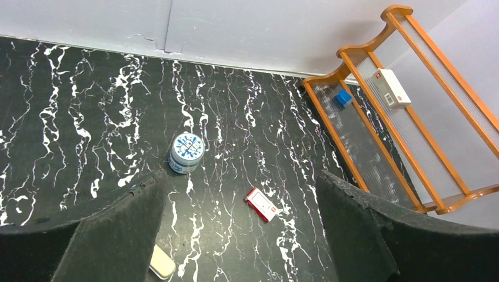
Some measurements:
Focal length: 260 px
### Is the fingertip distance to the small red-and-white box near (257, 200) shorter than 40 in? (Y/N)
Y

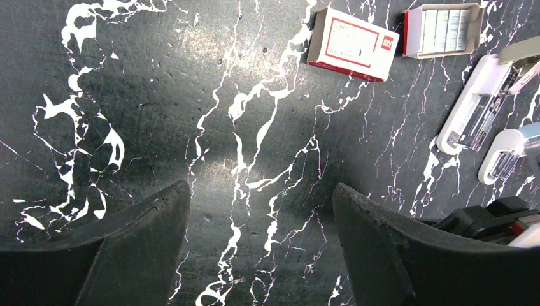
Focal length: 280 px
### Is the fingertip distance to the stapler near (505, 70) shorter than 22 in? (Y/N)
Y

